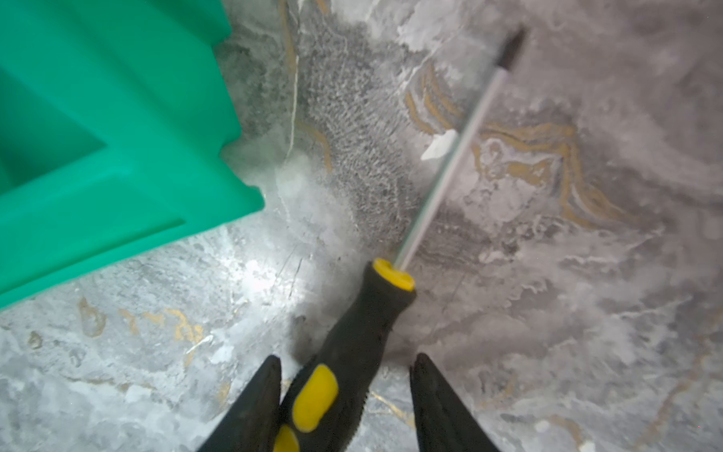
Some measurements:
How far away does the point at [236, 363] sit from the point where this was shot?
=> I'd estimate 10.5 centimetres.
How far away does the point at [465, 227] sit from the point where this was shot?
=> About 8.9 centimetres from the camera.
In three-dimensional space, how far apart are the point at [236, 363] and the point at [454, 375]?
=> Somewhere around 8.2 centimetres.
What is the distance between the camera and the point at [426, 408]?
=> The point at [426, 408] sits about 8.3 centimetres away.
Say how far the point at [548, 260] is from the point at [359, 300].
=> Roughly 6.2 centimetres in a straight line.
